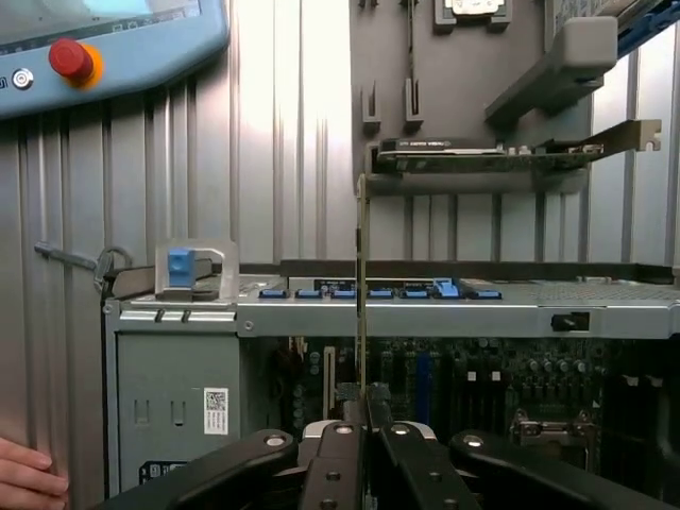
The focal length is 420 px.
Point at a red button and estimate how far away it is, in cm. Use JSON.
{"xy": [71, 61], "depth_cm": 32.1}
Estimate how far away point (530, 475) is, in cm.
8.5
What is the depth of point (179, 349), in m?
0.222
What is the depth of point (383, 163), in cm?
33.2
